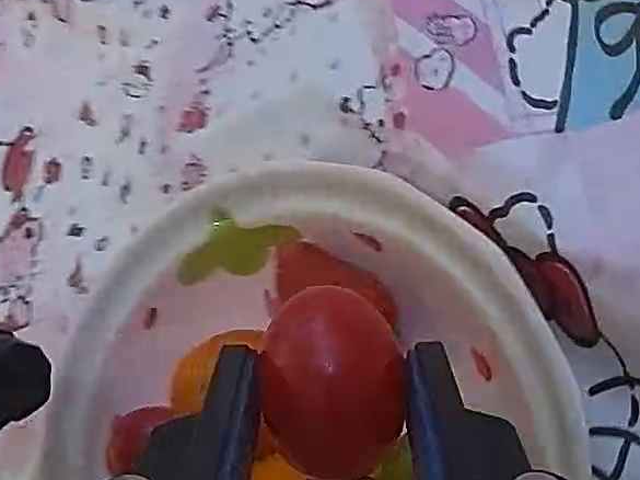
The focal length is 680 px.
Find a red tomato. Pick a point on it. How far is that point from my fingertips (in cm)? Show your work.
Where the fingertips would meet: at (336, 378), depth: about 12.9 cm
Red tomato: at (332, 362), depth: about 10.9 cm
Ahead = object depth - fingertip depth = 10.9 - 12.9 = -2.0 cm
Right of the fingertips: about -0.1 cm
Down from the fingertips: about -0.9 cm
Total distance = sqrt(ahead^2 + right^2 + down^2) = sqrt((-2.0)^2 + (-0.1)^2 + (-0.9)^2) = 2.2 cm
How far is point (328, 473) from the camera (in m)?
0.111
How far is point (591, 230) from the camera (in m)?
0.142
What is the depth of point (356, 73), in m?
0.207
